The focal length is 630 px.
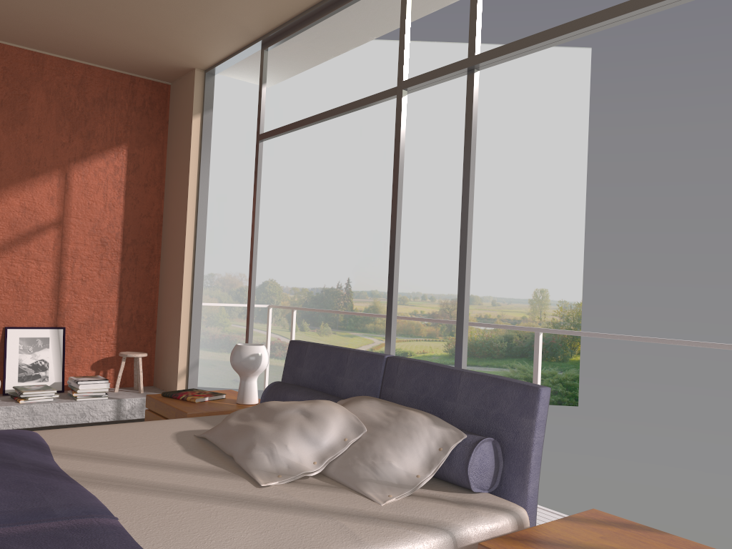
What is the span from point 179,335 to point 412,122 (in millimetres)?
18349

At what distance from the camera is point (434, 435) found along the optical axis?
2.26 m

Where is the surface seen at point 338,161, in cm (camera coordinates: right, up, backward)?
(-98, 404, -2262)

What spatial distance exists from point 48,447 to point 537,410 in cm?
187

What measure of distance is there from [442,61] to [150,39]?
1908cm

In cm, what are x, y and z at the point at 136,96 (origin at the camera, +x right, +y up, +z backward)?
(-213, 164, -587)

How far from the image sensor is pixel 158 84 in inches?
236

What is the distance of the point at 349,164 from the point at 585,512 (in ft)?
69.3

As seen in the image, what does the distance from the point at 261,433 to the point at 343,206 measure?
20396mm

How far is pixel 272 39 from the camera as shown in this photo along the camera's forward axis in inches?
189

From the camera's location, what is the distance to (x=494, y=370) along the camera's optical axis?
22.3 m

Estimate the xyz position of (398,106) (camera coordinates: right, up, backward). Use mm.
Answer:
(181, 939, -3535)

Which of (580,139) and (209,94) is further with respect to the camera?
(580,139)

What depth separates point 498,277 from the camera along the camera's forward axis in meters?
22.3

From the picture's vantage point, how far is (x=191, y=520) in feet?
5.86

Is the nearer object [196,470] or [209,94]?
[196,470]

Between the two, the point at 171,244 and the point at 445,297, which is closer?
the point at 171,244

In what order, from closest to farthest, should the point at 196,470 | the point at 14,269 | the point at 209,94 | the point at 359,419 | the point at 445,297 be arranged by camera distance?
the point at 196,470
the point at 359,419
the point at 14,269
the point at 209,94
the point at 445,297

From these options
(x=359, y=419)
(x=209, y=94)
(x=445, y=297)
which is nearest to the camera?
(x=359, y=419)

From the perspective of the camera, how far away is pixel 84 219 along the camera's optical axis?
5.60m

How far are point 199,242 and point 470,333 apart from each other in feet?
57.8

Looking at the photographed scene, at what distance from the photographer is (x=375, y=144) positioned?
22.6 meters

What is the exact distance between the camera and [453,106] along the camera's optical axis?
74.1ft
